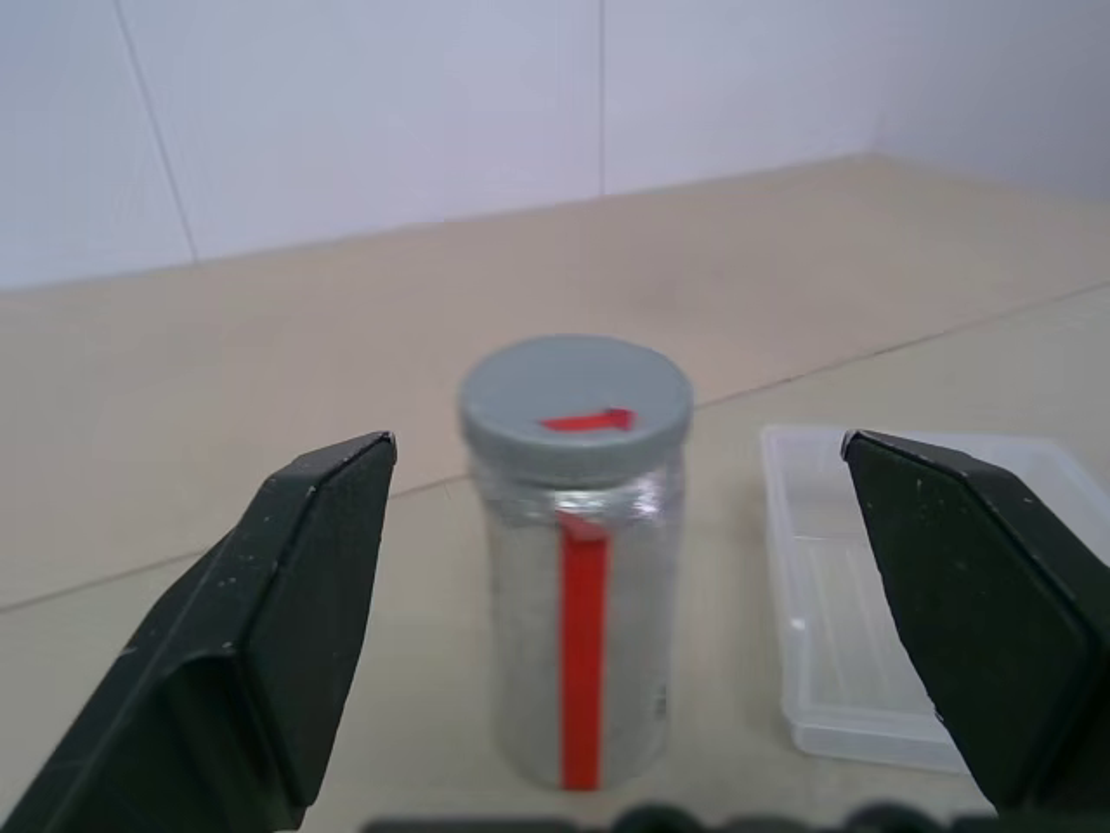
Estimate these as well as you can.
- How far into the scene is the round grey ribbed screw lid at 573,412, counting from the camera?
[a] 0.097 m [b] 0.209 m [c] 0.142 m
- c
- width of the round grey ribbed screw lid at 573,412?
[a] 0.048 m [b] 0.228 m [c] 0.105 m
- a
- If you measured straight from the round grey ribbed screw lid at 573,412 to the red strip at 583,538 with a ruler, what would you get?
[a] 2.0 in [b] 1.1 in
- b
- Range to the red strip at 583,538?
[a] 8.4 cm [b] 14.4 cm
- b
